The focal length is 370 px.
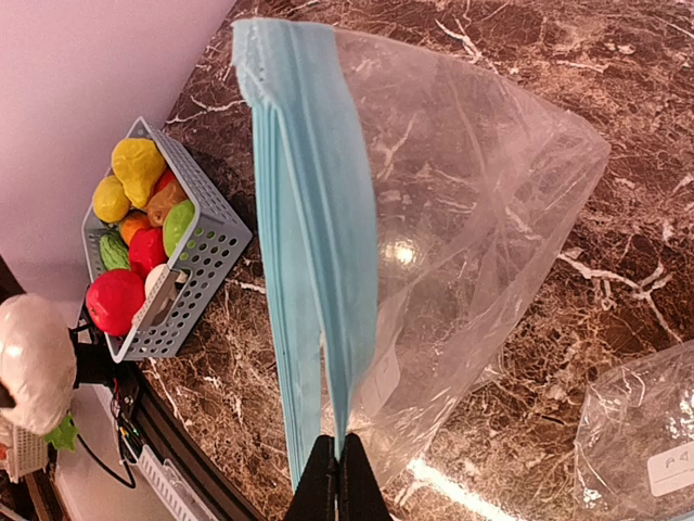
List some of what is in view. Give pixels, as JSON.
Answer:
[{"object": "teal zipper strip", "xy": [309, 217]}]

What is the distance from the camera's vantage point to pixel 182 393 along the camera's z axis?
0.40 m

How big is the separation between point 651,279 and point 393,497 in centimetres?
24.8

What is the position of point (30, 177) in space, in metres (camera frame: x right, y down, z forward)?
(-0.514, -0.141, 0.467)

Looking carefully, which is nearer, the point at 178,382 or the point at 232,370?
the point at 232,370

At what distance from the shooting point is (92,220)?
49.6 cm

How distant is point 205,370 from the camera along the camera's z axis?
38.7cm

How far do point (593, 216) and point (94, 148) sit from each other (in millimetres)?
709

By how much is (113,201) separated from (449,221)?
40.9 cm

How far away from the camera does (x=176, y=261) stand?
0.32 metres

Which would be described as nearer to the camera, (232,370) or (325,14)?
(232,370)

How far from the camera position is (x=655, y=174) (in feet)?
0.64

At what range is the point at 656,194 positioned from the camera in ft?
0.63

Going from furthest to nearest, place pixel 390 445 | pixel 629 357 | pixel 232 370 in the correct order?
pixel 232 370 → pixel 390 445 → pixel 629 357

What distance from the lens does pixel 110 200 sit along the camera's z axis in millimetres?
421

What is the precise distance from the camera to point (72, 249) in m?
0.57

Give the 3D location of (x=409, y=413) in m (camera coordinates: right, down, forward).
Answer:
(0.053, 0.110, 0.252)

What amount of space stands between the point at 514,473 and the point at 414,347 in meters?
0.12
